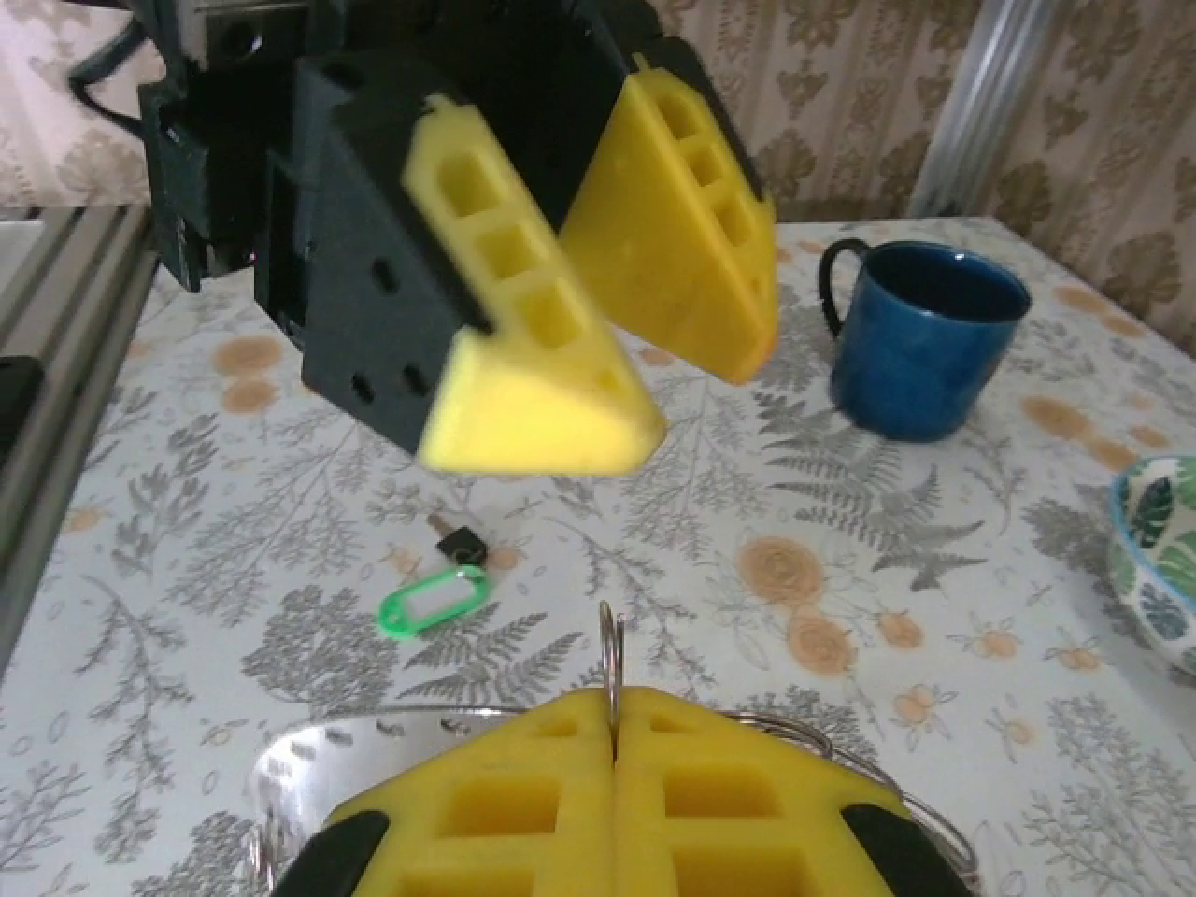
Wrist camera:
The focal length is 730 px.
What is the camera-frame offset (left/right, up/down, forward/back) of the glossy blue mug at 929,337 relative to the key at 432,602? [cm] right: 23.9, then up: 12.2, then forward: 5.9
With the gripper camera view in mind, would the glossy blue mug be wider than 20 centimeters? no
